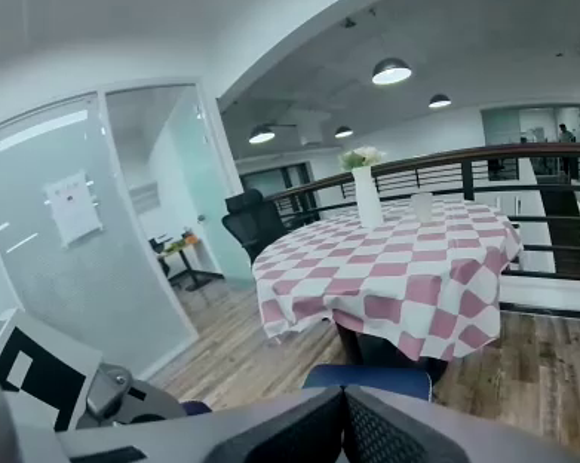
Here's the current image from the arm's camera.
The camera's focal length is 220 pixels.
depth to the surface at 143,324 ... 173 cm.
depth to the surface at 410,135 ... 508 cm.
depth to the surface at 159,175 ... 359 cm.
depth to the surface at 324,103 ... 487 cm.
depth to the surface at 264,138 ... 440 cm.
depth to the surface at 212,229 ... 288 cm.
